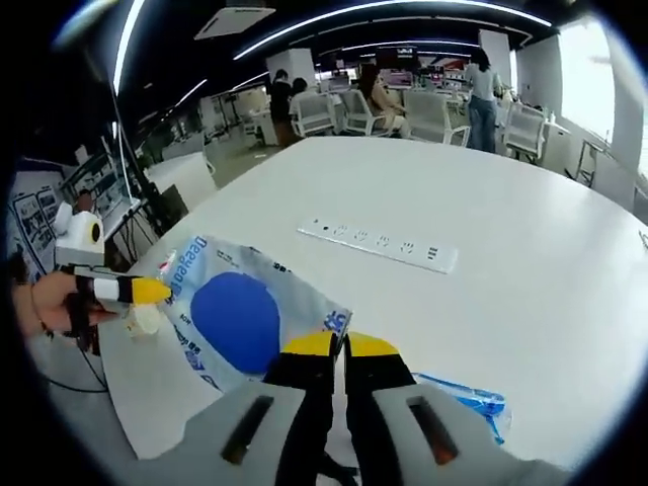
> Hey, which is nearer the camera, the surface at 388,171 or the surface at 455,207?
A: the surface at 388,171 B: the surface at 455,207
B
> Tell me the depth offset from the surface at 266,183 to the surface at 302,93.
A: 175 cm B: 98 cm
A
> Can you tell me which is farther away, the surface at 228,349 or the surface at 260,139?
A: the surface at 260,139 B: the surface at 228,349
A
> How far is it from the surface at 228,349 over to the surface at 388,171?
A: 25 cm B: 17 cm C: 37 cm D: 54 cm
D
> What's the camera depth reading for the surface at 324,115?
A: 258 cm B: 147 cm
A
